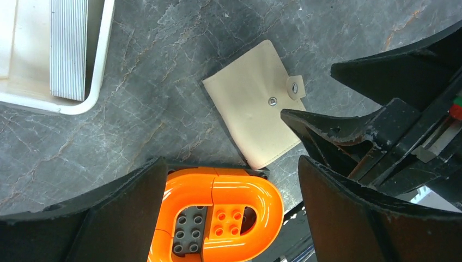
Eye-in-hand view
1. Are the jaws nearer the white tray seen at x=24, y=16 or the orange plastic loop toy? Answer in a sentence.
Between the white tray and the orange plastic loop toy, the end effector is closest to the orange plastic loop toy.
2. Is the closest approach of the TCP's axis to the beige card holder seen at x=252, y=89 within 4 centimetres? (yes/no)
yes
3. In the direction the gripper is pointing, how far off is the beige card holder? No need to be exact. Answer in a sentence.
Depth-wise, along the approach, the beige card holder lies in front of the fingers by 9 centimetres.
